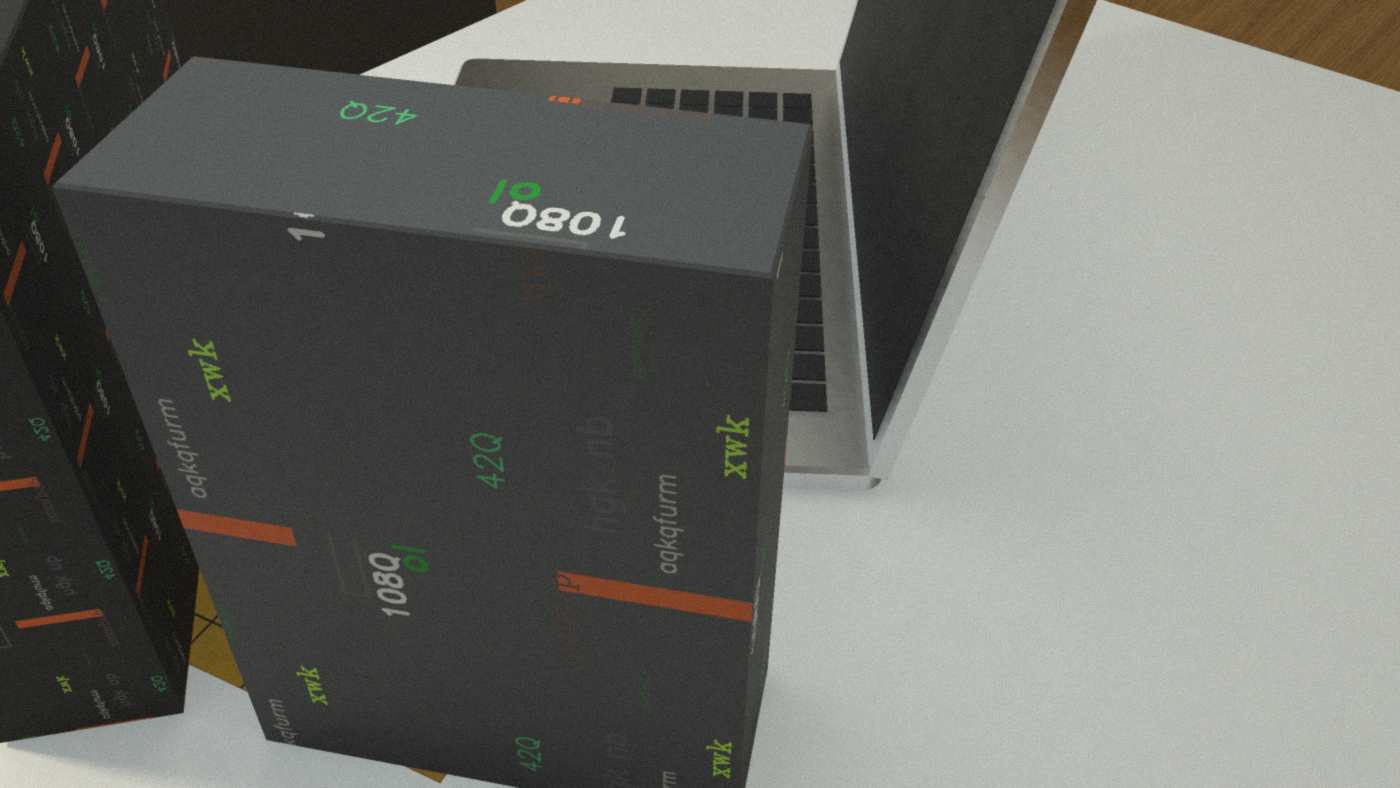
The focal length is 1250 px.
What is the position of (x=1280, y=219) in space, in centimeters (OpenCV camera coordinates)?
(29.5, -8.9, 63.4)

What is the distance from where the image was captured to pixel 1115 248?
0.613m

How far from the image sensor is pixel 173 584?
414 mm

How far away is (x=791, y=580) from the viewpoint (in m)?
0.453

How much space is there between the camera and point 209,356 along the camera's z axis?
28.6 cm

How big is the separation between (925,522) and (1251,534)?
0.405ft

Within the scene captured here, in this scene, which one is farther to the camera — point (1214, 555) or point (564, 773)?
point (1214, 555)

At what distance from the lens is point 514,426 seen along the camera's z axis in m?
0.282

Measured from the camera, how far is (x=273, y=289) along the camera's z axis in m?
0.268

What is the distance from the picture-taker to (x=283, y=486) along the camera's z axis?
31.2 centimetres

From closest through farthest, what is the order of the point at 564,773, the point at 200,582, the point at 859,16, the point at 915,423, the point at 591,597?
the point at 591,597
the point at 564,773
the point at 200,582
the point at 915,423
the point at 859,16

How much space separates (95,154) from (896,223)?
315 millimetres

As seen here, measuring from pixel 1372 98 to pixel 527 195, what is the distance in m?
0.652

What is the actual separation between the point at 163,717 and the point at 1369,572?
427 mm

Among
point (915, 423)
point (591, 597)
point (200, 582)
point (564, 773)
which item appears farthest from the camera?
point (915, 423)

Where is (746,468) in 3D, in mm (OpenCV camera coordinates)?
(10, 17, 276)

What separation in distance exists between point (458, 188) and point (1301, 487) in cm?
37.7

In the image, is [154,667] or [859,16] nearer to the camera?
[154,667]

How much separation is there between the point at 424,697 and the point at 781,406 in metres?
0.142

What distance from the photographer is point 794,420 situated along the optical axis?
498 mm

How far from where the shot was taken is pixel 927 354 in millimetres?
437

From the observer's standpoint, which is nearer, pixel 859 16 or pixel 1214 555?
pixel 1214 555

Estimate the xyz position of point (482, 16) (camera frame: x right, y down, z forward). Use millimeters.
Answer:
(-218, -378, 1249)
